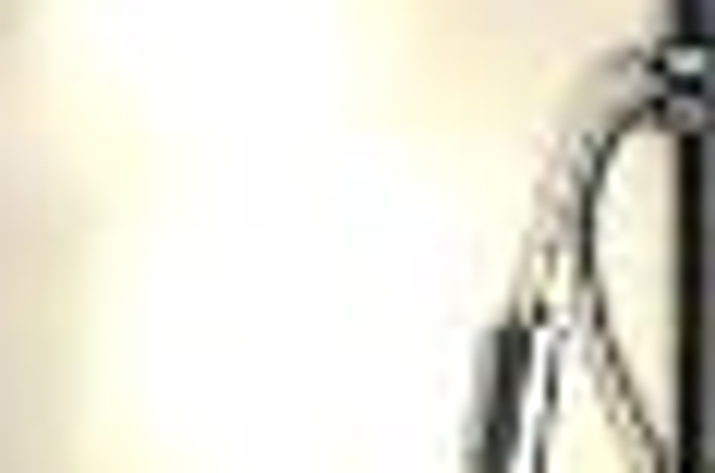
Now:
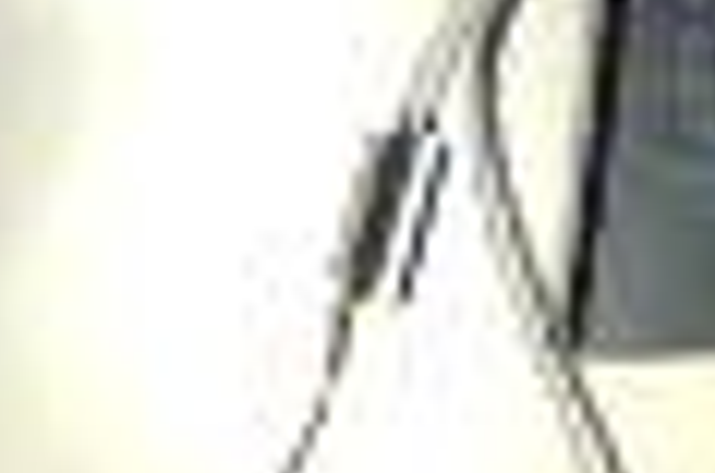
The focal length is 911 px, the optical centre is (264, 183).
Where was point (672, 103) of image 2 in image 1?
out of view
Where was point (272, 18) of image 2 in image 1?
[377, 233]
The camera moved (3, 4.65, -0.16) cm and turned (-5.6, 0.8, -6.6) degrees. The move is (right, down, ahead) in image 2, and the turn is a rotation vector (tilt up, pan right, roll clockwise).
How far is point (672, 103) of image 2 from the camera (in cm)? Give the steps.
Same point in image 1: out of view, so can't triangulate
Estimated depth ≈ 38.1 cm
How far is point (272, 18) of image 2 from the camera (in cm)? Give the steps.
Same point in image 1: (377, 233)
Lens distortion: small
Corrected for the turn = (377, 233) rotated by (5.6, -0.8, 6.6) degrees = (363, 156)
Parallax in y = 156 - 18 = 138 px
Pixels from centre = 156 - 183 = -27 px
Depth = (focal length · move down - pixels from centre · move ahead) / parallax = (911 · 4.65 - (-27) · (-0.16)) / 138 = (4236.15 - 4.32) / 138 = 4231.83 / 138 = 30.7 cm
